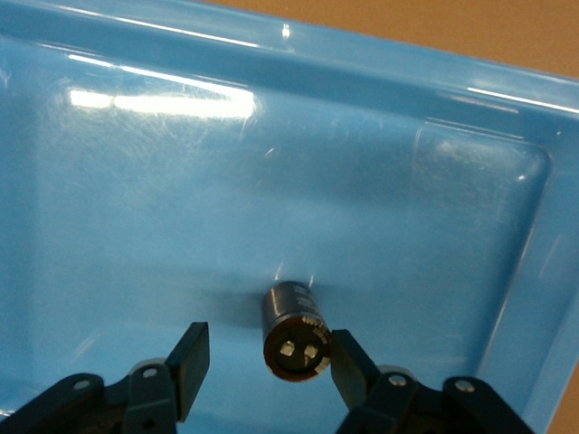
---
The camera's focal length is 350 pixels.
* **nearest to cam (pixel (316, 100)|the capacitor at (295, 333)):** capacitor at (295, 333)
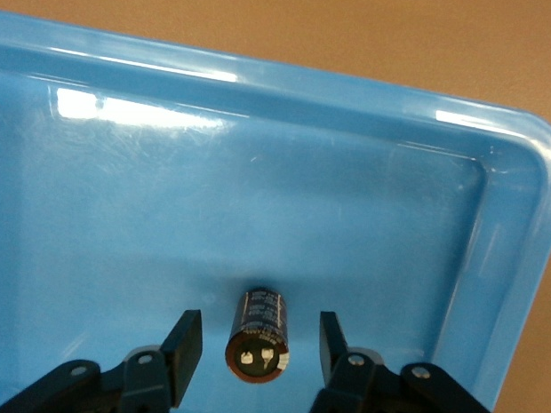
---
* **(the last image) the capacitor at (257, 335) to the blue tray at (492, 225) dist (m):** 0.140
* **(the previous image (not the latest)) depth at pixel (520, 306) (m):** 0.184
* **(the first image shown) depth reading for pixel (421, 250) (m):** 0.186
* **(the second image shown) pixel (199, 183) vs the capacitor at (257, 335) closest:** capacitor at (257, 335)
